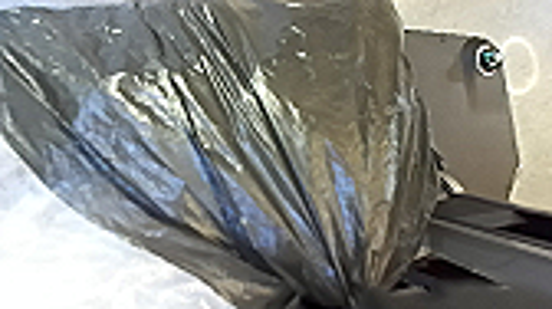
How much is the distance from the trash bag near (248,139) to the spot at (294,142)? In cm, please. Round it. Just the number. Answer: 2
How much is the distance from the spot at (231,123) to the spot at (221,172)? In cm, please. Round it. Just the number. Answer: 2
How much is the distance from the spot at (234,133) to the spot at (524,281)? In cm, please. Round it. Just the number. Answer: 19
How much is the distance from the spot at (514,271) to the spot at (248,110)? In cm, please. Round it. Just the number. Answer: 19
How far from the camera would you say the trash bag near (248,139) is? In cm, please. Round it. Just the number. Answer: 13
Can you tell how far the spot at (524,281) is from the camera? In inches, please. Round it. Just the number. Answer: 7
